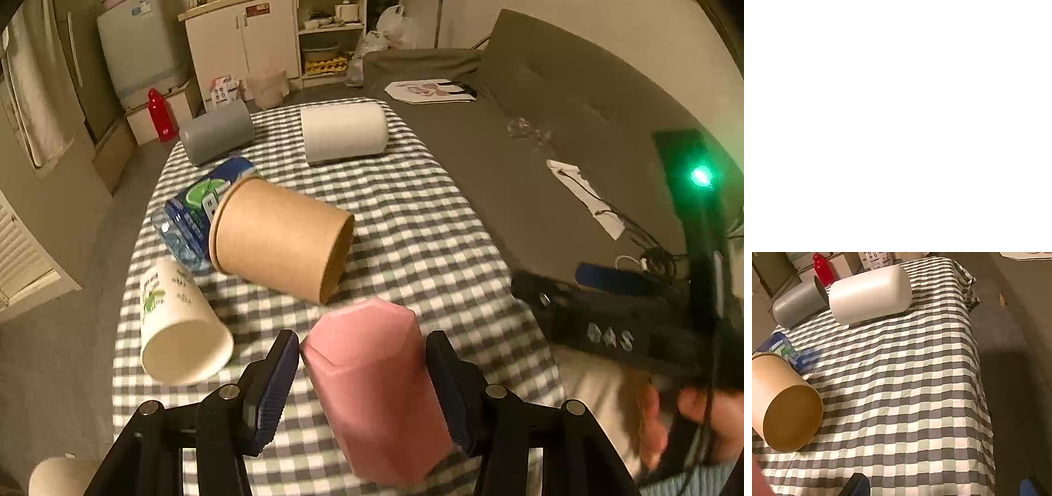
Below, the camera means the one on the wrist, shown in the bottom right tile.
Prompt: The table @ (x=908, y=387) — depth in cm? No need to be exact.
Response: Around 23 cm.

Prompt: The surface at (x=907, y=397) — depth in cm? No need to be exact.
Response: Around 22 cm.

Prompt: The surface at (x=1000, y=299) — depth in cm? No need to be exact.
Response: Around 110 cm.

Prompt: The surface at (x=1006, y=354) — depth in cm? No need to be exact.
Response: Around 89 cm.

Prompt: The surface at (x=904, y=371) — depth in cm? No need to be exact.
Response: Around 24 cm.

Prompt: The surface at (x=789, y=265) — depth in cm? No need to be exact.
Response: Around 179 cm.

Prompt: Which is the more distant of the surface at (x=876, y=439) and the surface at (x=779, y=329)?
Response: The surface at (x=779, y=329).

